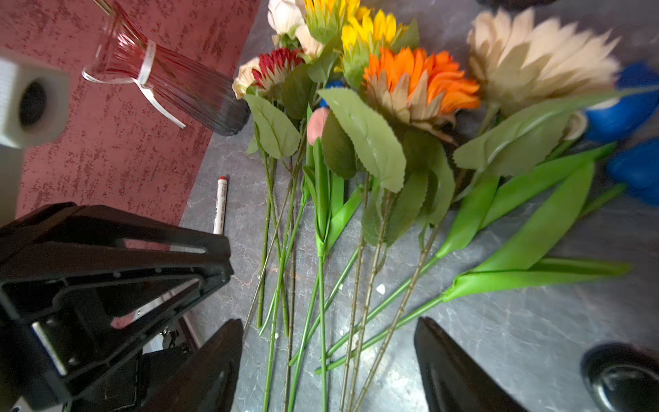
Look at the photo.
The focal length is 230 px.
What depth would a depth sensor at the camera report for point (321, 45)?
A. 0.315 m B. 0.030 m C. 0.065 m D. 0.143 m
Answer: A.
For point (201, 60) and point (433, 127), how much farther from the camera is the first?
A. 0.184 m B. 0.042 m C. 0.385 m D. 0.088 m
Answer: C.
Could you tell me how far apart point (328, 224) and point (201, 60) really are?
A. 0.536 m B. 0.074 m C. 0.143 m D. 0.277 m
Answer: A.
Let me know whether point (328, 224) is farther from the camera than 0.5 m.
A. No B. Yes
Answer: A.
